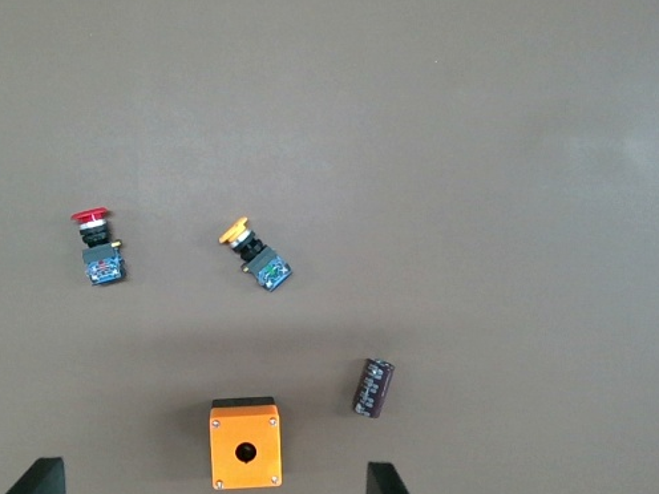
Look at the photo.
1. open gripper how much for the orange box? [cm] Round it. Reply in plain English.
The orange box is approximately 7 cm in width.
